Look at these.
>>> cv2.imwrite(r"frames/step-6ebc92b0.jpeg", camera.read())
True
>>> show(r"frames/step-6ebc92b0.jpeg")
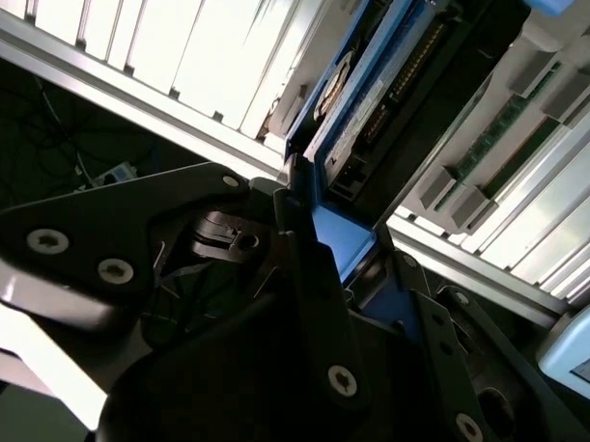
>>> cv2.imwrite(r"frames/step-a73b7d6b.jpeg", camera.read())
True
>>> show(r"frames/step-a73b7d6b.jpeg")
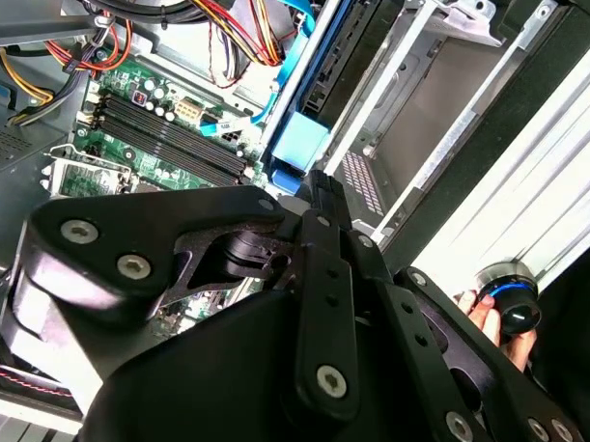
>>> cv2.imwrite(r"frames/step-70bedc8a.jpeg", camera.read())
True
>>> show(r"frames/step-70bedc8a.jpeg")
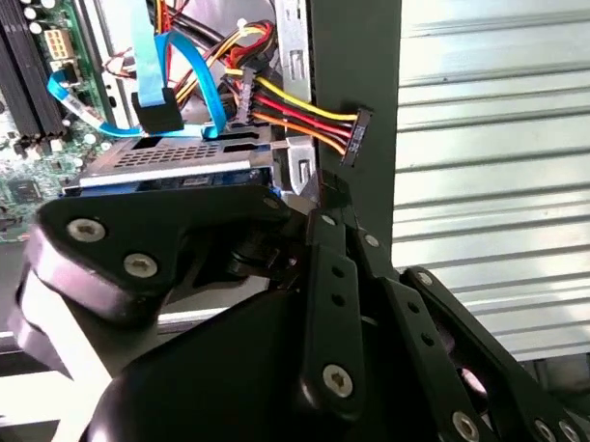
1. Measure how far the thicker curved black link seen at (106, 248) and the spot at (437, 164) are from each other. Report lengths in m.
0.351 m
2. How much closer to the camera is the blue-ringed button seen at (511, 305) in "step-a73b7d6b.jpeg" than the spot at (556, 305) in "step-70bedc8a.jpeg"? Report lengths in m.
0.080 m
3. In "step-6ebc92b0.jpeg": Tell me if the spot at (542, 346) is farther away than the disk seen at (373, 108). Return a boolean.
True
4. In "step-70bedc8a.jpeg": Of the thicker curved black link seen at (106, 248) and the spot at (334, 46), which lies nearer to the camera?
The thicker curved black link seen at (106, 248)
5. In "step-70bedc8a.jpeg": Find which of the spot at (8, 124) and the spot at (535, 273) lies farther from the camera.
The spot at (535, 273)
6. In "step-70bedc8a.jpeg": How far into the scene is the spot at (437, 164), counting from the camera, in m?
0.369 m
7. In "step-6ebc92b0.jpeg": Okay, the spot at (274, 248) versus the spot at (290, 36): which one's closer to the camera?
The spot at (274, 248)
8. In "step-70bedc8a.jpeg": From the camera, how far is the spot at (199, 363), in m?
0.064 m
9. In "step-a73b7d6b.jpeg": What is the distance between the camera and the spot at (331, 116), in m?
0.195 m
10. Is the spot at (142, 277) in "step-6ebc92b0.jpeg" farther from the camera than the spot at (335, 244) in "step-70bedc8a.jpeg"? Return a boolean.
False
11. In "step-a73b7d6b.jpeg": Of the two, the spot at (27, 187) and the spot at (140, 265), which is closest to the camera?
The spot at (140, 265)
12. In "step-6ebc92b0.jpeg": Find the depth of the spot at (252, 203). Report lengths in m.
0.114 m
